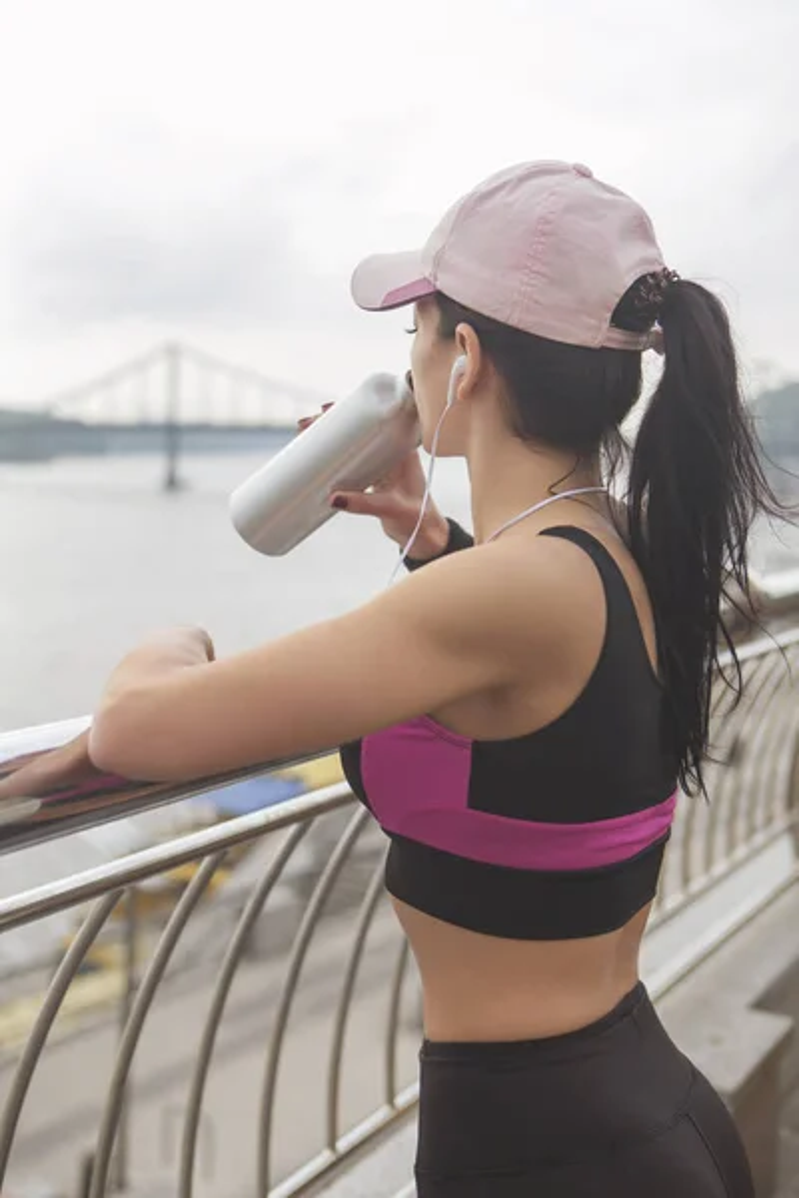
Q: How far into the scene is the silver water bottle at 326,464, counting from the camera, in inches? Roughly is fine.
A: 67 inches
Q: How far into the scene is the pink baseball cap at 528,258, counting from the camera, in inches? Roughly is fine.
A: 59 inches
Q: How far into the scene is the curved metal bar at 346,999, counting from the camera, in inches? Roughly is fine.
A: 90 inches
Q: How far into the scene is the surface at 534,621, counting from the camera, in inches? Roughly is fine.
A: 56 inches
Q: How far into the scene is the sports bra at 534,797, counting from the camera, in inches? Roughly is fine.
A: 58 inches
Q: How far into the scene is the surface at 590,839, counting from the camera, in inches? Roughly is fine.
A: 59 inches
